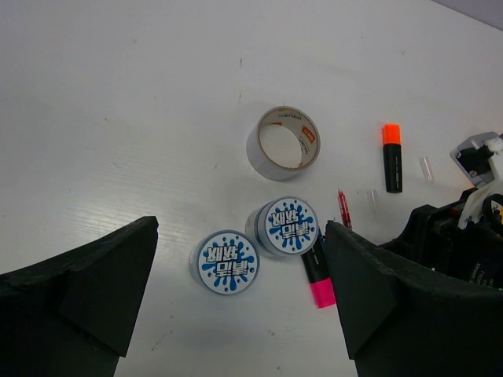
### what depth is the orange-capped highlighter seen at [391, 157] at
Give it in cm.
The camera is 45.4 centimeters from the orange-capped highlighter seen at [391, 157].

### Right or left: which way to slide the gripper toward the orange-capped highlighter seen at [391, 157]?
Looks like right.

